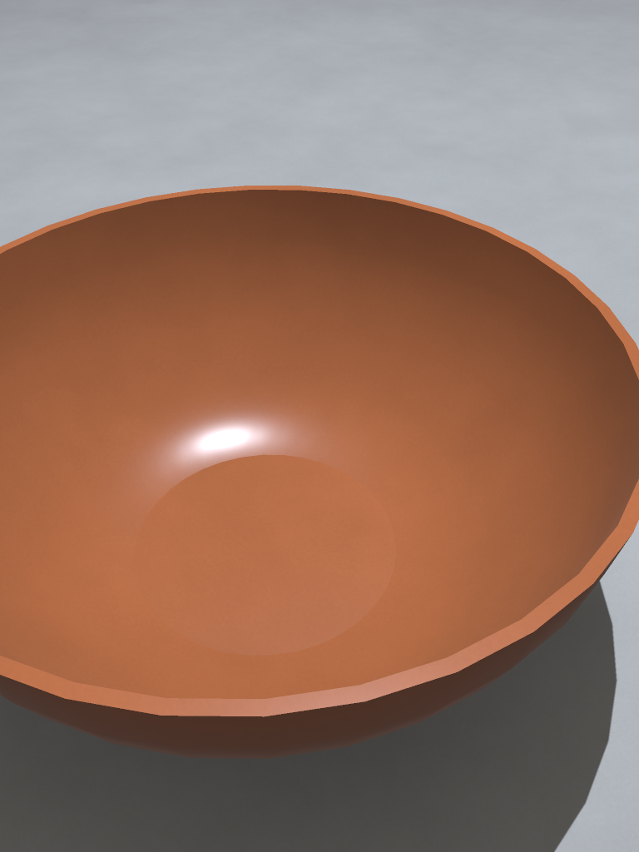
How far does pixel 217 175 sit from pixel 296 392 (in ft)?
0.62

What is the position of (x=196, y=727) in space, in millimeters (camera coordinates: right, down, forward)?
(-19, 48, 137)

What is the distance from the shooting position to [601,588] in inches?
9.28

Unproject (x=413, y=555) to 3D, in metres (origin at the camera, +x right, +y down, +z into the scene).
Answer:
(0.026, 0.035, 0.238)

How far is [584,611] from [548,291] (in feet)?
0.28

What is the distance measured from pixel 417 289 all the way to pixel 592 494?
0.307ft

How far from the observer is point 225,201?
0.27 metres

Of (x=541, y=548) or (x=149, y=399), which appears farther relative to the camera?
(x=149, y=399)

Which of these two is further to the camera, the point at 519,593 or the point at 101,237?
the point at 101,237

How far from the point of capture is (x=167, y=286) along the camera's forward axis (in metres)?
0.27

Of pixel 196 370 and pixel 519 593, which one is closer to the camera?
pixel 519 593

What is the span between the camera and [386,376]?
0.27 meters

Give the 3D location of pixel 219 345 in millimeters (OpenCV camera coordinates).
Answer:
(-32, -26, 280)

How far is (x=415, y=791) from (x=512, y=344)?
122mm

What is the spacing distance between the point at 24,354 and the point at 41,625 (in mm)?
82

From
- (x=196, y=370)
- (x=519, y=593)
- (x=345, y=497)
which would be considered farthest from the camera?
(x=196, y=370)

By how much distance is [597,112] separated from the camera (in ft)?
1.59

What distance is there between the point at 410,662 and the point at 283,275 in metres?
0.13

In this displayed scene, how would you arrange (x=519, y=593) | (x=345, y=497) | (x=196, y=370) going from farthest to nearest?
(x=196, y=370) → (x=345, y=497) → (x=519, y=593)

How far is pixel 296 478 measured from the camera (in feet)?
0.86

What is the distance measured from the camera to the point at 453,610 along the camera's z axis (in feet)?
0.71

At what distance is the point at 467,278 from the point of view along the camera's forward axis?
10.08 inches

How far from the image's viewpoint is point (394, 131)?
0.47m
